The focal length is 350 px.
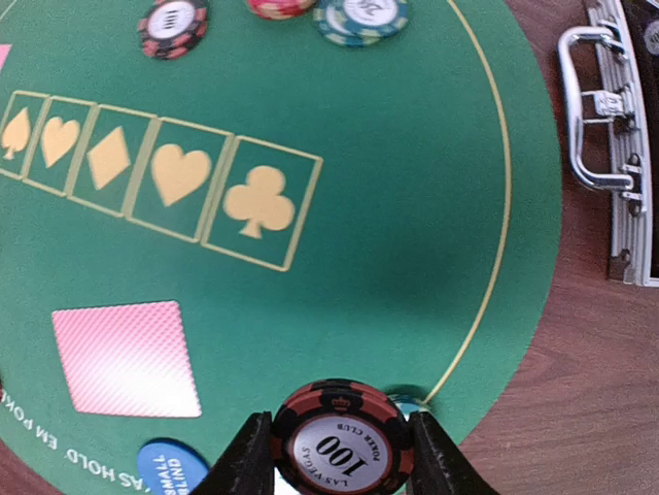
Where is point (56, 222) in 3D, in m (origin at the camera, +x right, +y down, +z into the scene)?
(-0.162, -0.013, 0.158)

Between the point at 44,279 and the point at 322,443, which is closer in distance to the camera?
the point at 322,443

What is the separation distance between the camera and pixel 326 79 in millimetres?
162

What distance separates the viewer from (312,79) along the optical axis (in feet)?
0.532

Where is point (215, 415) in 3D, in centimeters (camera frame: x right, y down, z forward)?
(-6.2, 8.9, 16.1)

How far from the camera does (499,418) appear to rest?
0.167 metres

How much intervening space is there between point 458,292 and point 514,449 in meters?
0.111

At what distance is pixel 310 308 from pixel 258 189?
2.41 inches

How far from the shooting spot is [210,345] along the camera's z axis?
161mm

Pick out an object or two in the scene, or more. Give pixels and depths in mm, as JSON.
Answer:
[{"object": "round green felt mat", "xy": [391, 259], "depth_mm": 163}, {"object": "black-and-silver metal case", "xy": [620, 197], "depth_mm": 157}]

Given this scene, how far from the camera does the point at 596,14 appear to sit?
0.537 feet

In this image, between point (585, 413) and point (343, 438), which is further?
point (585, 413)

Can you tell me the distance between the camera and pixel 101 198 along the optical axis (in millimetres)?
159

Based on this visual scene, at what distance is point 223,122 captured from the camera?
161 millimetres

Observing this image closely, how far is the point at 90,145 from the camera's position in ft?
0.521

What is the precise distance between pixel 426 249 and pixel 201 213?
0.110 m

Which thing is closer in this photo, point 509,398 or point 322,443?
point 322,443

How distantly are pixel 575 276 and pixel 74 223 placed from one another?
0.286 metres
